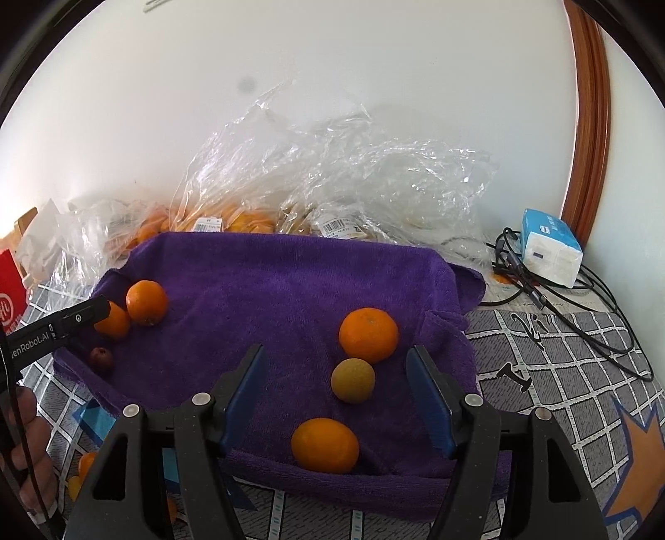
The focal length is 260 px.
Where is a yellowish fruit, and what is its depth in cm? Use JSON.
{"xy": [352, 381], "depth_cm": 13.8}
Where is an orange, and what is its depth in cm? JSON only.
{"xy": [368, 332], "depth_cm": 16.1}
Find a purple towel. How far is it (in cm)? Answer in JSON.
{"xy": [278, 291], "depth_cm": 23.2}
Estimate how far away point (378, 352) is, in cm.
15.9
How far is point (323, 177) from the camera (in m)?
0.315
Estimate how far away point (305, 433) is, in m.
0.107
